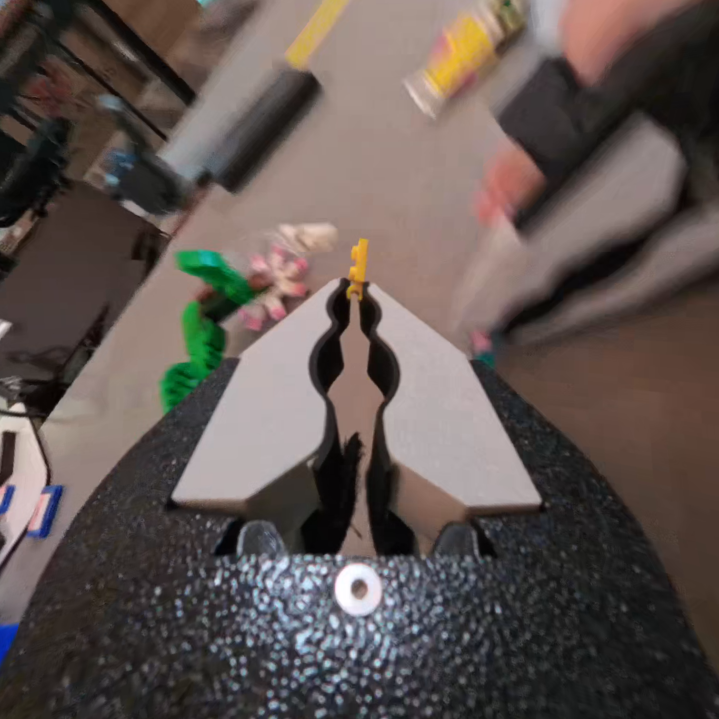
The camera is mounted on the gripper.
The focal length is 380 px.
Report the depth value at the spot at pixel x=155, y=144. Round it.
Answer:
2.48 m.
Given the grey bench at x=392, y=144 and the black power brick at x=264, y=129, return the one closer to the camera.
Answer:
The grey bench.
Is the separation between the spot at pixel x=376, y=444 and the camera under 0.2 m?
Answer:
Yes.
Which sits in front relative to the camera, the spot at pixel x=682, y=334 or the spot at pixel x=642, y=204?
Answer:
The spot at pixel x=642, y=204.
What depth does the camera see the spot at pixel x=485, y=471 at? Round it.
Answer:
0.07 m.
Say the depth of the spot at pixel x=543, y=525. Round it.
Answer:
0.06 m.
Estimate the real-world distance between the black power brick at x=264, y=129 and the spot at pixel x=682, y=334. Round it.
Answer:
0.34 m.
